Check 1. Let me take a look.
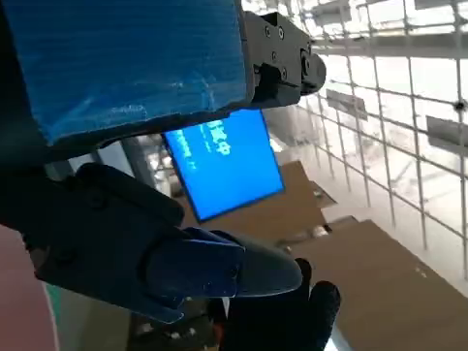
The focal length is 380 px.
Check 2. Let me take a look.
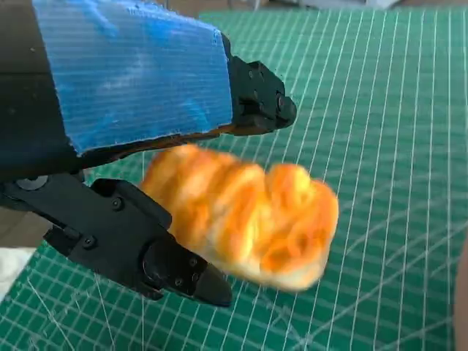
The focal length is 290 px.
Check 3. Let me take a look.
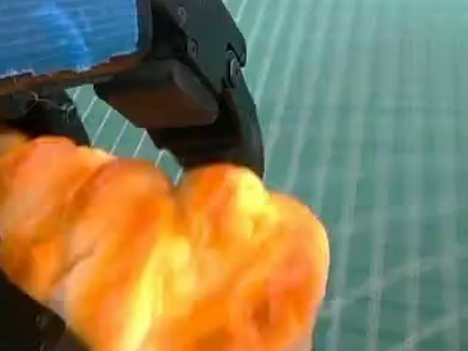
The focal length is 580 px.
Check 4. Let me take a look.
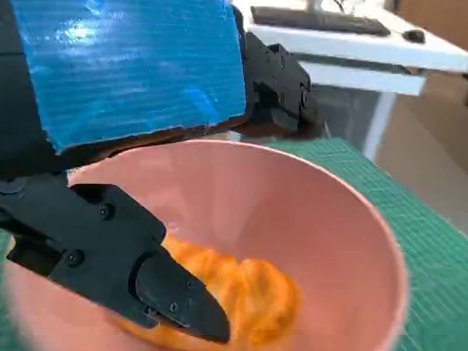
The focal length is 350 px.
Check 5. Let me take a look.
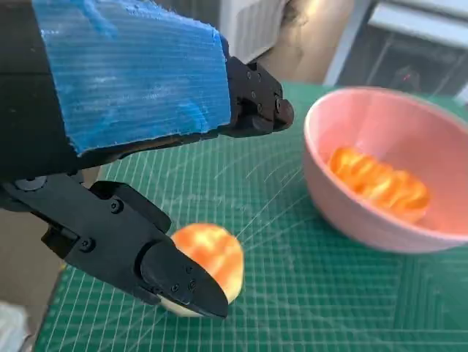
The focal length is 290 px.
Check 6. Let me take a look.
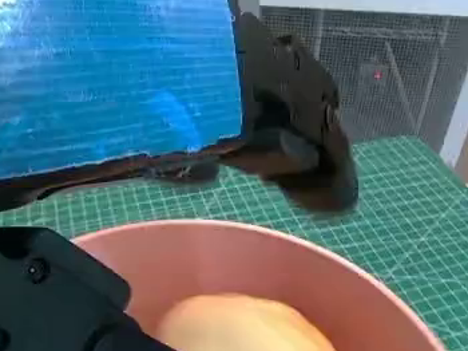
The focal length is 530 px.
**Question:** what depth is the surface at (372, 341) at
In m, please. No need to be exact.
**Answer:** 0.2

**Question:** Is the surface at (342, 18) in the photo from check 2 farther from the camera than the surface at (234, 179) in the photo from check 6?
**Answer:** no

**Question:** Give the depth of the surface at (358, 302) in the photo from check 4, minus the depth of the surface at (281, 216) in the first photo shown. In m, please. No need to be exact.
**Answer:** -3.4

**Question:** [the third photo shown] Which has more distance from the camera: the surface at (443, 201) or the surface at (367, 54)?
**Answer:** surface at (367, 54)

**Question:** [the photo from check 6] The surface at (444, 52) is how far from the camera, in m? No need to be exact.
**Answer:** 1.2

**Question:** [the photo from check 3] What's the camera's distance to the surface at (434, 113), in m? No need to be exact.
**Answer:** 0.2

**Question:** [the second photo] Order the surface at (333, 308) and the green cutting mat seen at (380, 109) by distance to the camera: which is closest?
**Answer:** surface at (333, 308)

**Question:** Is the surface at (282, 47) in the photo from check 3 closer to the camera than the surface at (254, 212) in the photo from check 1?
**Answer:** yes

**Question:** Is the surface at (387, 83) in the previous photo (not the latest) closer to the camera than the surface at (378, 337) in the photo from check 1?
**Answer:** yes

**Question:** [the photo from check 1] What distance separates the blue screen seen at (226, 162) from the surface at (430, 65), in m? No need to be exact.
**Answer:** 2.6

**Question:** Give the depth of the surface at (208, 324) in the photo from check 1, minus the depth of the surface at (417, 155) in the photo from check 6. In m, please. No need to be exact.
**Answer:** 2.2

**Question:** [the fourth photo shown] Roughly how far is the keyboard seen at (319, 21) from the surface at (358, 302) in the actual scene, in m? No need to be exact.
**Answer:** 1.0

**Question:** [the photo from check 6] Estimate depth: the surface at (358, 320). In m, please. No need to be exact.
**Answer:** 0.2

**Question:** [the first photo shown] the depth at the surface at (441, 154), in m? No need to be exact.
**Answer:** 3.2

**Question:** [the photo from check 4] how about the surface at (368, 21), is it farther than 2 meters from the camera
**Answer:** no

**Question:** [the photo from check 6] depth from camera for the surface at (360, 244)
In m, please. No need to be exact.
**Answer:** 0.4

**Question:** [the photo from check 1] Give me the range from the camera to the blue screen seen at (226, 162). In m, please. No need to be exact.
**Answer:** 1.3

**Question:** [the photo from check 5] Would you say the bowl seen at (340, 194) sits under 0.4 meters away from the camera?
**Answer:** yes

